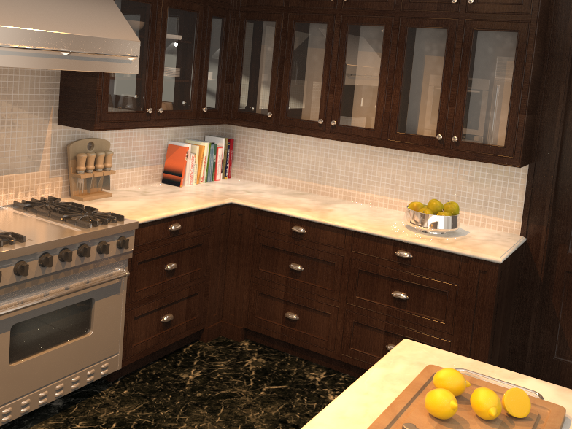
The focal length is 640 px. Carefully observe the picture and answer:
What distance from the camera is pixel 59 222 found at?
10.6 feet

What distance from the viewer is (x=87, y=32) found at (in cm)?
292

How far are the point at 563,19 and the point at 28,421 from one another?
3482 mm

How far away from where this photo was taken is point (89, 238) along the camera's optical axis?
10.1ft

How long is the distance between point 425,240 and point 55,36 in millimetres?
2137

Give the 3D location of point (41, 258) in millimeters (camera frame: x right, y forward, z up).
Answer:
(-1076, 2880, -191)

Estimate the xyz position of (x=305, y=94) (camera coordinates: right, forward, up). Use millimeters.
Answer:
(126, 4114, 775)

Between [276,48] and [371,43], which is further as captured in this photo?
[276,48]

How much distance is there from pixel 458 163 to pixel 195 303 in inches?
72.5

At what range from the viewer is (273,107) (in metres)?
4.25

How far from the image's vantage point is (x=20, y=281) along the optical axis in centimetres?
282

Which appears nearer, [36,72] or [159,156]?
[36,72]

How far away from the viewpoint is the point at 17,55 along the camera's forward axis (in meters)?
2.62

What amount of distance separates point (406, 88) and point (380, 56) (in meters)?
0.26

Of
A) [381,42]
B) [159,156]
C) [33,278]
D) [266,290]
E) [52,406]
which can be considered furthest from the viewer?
[159,156]

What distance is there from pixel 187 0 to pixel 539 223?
249cm

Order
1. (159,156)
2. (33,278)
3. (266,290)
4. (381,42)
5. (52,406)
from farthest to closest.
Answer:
(159,156), (266,290), (381,42), (52,406), (33,278)

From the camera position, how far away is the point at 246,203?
4.08 metres

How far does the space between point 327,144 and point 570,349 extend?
193cm

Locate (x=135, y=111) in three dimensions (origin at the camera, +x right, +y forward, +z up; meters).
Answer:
(-0.87, 3.69, 0.59)

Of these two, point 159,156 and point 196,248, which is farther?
point 159,156

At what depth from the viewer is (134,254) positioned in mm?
3491

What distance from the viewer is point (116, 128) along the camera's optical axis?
3590mm
